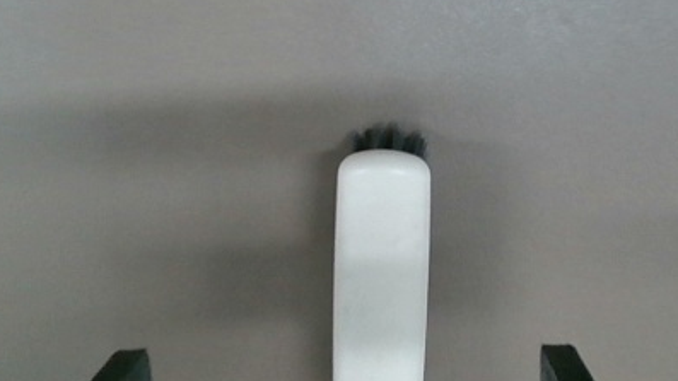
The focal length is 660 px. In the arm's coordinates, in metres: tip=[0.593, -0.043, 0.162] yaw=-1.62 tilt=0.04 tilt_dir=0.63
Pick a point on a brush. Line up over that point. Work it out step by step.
Brush: at (383, 181)
Spot straight below the gripper: (367, 242)
Error right in the picture ~ 0.007 m
Error up in the picture ~ 0.024 m
Picture right, in the arm's axes = (cos(yaw), sin(yaw)) = (cos(-1.62), sin(-1.62)) = (-0.049, -0.999)
Picture up, in the arm's axes = (-sin(yaw), cos(yaw)) = (0.999, -0.049)
Move = error right * picture right + error up * picture up = 0.007 * (-0.049, -0.999) + 0.024 * (0.999, -0.049) = (0.024, -0.008) m
New position = tip + move = (0.593, -0.043) + (0.024, -0.008) = (0.617, -0.051) m
Length of the move = sqrt(0.024**2 + (-0.008)**2) = 0.025 m
Lined up before moving (within 0.02 m)? 0.025 >= 0.02, so no
